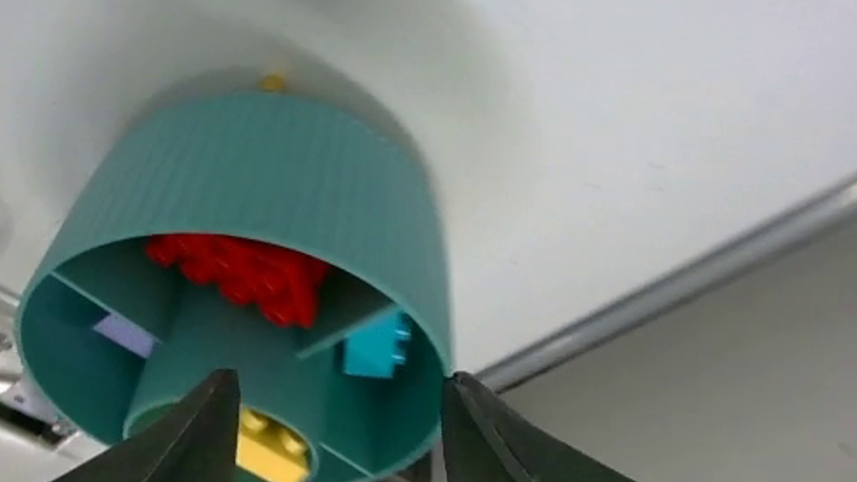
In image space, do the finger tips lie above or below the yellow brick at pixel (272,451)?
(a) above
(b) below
a
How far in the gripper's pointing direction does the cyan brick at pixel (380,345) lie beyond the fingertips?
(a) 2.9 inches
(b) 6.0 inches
a
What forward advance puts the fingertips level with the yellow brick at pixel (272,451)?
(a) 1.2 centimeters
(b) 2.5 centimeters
a
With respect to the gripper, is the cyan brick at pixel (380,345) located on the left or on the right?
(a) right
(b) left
a
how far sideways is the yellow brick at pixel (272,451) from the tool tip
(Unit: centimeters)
Left 2.0 centimeters
